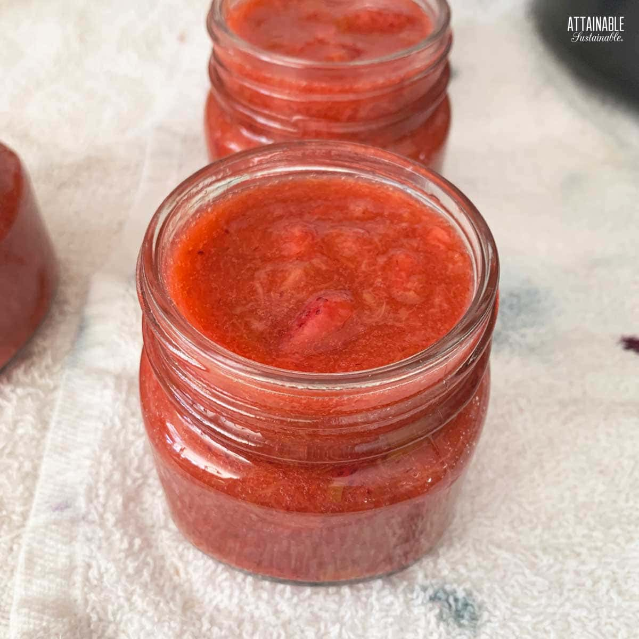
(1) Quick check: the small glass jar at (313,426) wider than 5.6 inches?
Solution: No.
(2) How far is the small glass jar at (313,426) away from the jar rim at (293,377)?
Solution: About 0.5 inches.
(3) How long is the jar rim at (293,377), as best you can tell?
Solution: About 2.6 inches.
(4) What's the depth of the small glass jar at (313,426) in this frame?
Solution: About 9.0 inches.
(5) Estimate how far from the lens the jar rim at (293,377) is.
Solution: About 8.7 inches.
